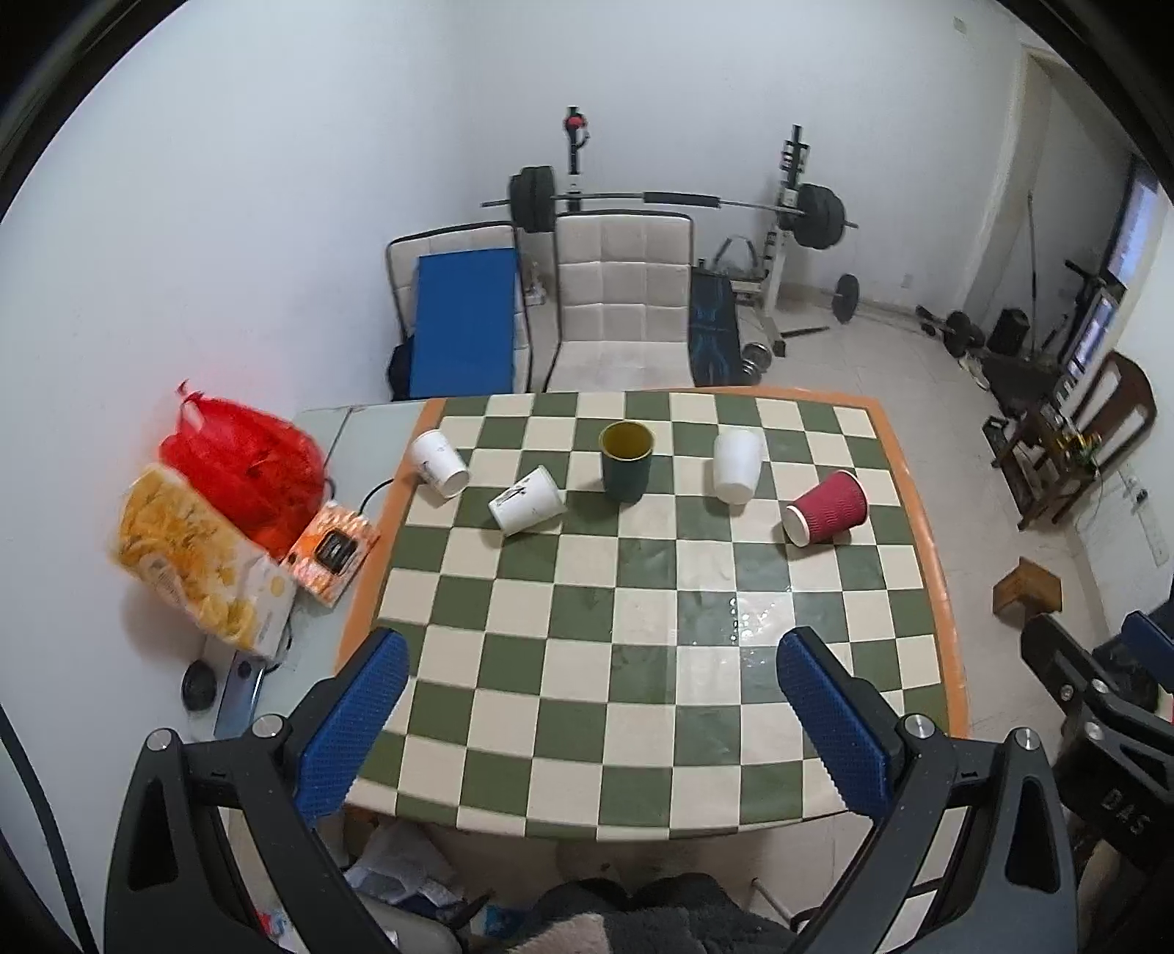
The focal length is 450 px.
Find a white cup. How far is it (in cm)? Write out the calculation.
Location: (532, 501)
Edge pixels: (496, 522), (556, 485)
Size in pixels = √((556 − 496)² + (522 − 485)²) = 70 px
Actual size ≈ 9.6 cm
Depth = focal length × actual size / size in pixels = 450 × 9.6 / 70 = 61.7 cm
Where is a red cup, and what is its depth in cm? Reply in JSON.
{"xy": [829, 508], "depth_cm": 57.5}
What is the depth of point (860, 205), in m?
1.79
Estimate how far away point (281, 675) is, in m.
0.52
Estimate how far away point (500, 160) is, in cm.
173.5
